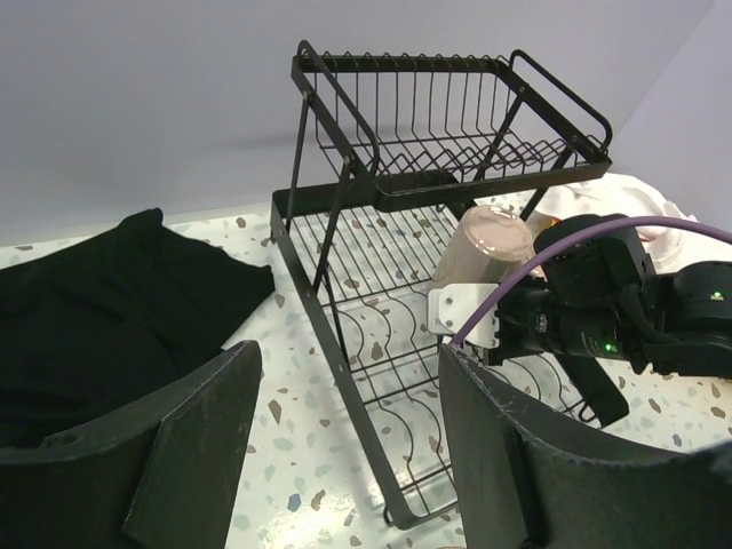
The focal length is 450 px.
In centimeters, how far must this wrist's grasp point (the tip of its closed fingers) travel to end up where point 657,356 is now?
27.5

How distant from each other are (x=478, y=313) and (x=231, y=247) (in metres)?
0.355

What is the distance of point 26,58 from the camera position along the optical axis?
39.6 cm

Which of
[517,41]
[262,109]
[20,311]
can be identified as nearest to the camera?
[20,311]

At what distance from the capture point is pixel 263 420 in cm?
45.4

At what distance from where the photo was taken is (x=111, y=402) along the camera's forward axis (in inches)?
15.62

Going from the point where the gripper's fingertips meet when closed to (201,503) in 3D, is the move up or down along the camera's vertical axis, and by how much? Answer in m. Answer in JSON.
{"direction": "down", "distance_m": 0.024}

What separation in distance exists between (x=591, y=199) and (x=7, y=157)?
0.763 meters

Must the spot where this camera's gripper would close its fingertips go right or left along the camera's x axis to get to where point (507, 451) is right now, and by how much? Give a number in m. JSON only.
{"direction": "right", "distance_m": 0.032}

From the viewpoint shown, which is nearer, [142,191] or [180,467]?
[180,467]

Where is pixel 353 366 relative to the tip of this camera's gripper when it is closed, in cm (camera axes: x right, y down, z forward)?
(-1.4, 7.7, 36.7)

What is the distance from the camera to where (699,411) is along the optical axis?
1.921ft

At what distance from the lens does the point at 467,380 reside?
0.109 metres

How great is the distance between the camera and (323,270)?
0.461 m

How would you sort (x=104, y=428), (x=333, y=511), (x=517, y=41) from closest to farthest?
(x=104, y=428) → (x=333, y=511) → (x=517, y=41)

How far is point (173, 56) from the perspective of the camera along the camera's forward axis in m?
0.444

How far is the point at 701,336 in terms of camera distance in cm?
30.0

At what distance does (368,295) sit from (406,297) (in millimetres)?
52

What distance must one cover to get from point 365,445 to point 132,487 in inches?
14.96

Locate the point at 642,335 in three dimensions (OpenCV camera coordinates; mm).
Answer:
(199, 42, 326)

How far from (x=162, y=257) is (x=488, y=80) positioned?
20.02 inches

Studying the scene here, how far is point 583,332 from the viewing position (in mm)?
358

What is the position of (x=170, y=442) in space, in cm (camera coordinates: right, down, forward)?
(-3.7, 3.0, 8.0)

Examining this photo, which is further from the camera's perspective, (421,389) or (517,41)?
(517,41)

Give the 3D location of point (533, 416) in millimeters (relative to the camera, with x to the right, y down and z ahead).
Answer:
(31, 27, 85)

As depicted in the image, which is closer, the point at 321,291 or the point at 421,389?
the point at 421,389

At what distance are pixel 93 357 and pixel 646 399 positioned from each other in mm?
652
